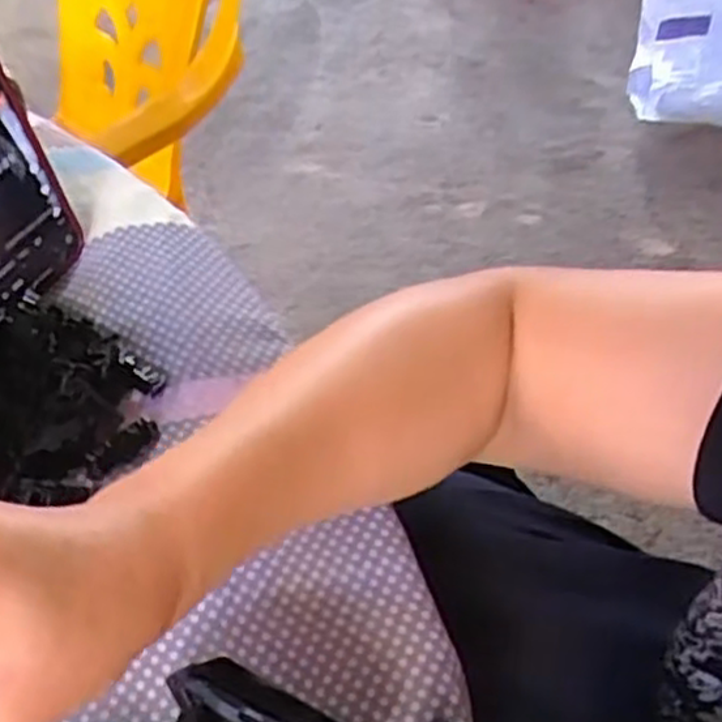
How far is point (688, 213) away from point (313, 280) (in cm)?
73.5

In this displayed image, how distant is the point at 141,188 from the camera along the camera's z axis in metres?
0.47

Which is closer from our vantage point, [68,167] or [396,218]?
[68,167]

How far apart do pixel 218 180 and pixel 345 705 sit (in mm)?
1295

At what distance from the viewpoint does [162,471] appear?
0.27 metres

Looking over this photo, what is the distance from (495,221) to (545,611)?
128.1 centimetres

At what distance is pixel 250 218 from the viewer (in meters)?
1.50

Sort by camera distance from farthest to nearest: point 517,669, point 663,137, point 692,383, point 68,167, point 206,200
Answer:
point 663,137, point 206,200, point 68,167, point 517,669, point 692,383

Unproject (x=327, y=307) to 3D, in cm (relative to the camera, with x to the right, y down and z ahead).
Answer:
(-5.7, -8.6, 146.2)

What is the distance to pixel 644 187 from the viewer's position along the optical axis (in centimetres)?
177.1

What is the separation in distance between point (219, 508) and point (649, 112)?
1.85m

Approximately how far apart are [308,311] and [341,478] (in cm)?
115.0

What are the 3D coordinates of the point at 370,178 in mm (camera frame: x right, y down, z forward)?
(13, -326, 1642)

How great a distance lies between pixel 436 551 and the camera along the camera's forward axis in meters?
0.41

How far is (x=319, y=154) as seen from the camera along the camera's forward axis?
1.64 m

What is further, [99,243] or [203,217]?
[203,217]

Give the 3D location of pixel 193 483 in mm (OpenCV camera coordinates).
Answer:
(-51, 37, 265)

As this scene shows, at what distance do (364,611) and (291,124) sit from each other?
1416 millimetres

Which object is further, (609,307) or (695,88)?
(695,88)

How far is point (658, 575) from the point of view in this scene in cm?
46.0

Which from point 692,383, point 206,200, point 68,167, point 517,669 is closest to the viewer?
point 692,383

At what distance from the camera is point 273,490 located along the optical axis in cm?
28.8

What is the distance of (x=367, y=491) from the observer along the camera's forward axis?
12.98 inches
